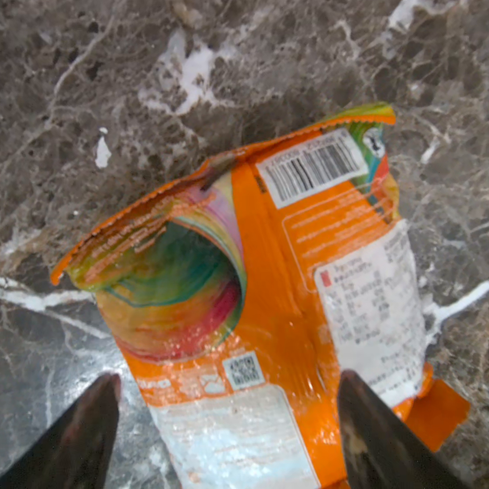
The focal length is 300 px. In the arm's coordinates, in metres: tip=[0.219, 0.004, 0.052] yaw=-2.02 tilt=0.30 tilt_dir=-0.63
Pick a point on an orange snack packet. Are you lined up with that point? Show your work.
Orange snack packet: at (250, 275)
Spot straight below the gripper: (222, 369)
Error right in the image: about 0.009 m
Error up in the image: about 0.032 m
Image right, in the arm's axes = (cos(yaw), sin(yaw)) = (cos(-2.02), sin(-2.02)) = (-0.434, -0.901)
Image up, in the arm's axes = (-sin(yaw), cos(yaw)) = (0.901, -0.434)
Move = error right * image right + error up * image up = 0.009 * (-0.434, -0.901) + 0.032 * (0.901, -0.434) = (0.025, -0.022) m
New position = tip + move = (0.219, 0.004) + (0.025, -0.022) = (0.244, -0.018) m
Distance to move = sqrt(0.025^2 + (-0.022)^2) = 0.033 m
Lined up (within 0.02 m)? 0.033 >= 0.02, so no
